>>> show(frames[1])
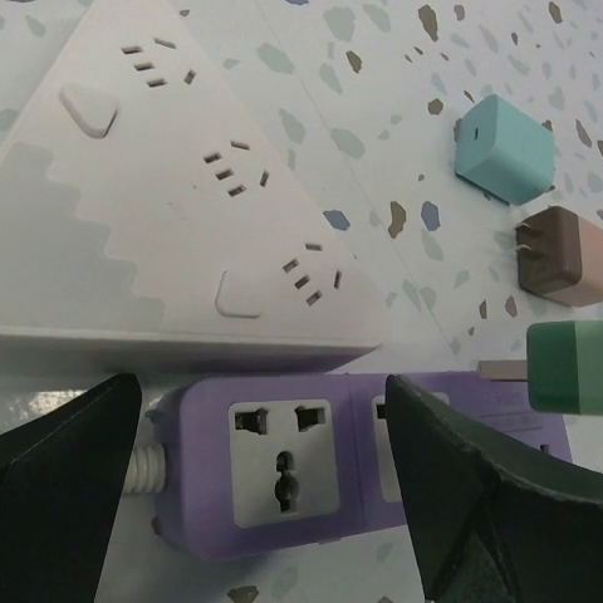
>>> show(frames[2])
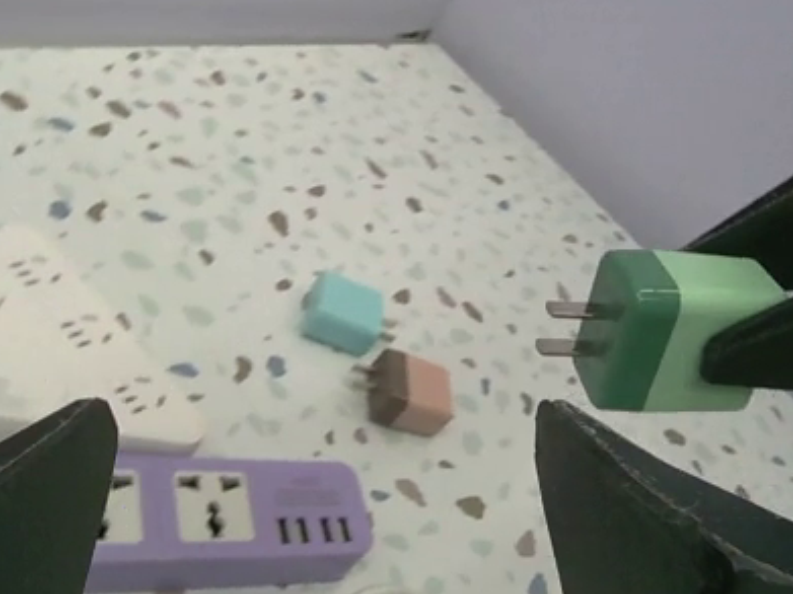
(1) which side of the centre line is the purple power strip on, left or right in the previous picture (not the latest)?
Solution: left
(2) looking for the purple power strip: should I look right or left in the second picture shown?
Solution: left
